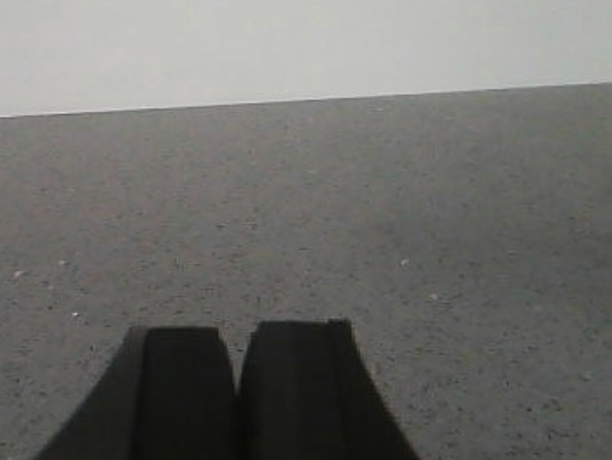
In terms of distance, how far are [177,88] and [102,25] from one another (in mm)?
75

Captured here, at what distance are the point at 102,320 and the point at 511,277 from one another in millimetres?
187

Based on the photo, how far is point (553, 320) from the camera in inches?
14.78

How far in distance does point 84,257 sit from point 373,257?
14.5 centimetres

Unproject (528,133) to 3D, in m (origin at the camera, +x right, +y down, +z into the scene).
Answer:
(0.149, -0.065, 0.591)

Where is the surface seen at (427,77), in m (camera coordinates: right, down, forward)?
(0.096, -0.120, 0.687)

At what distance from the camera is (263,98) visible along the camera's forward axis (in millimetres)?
675

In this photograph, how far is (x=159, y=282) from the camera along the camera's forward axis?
0.410 metres

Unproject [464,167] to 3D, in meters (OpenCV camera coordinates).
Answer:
(0.097, -0.039, 0.540)

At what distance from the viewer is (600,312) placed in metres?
0.383

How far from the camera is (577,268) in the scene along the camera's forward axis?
0.419 metres

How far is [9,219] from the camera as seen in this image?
0.478 meters

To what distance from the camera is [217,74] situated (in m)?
0.665

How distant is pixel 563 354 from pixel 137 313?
0.584 ft

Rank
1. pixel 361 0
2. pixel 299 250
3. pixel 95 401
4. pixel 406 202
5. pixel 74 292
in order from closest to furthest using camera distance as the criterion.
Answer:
pixel 95 401 → pixel 74 292 → pixel 299 250 → pixel 406 202 → pixel 361 0

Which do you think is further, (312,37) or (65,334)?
(312,37)

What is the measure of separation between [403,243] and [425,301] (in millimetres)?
58

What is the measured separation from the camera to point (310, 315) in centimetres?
38.1

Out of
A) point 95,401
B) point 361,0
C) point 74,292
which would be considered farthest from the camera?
point 361,0

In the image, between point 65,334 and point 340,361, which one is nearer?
point 340,361

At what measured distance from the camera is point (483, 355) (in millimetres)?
351
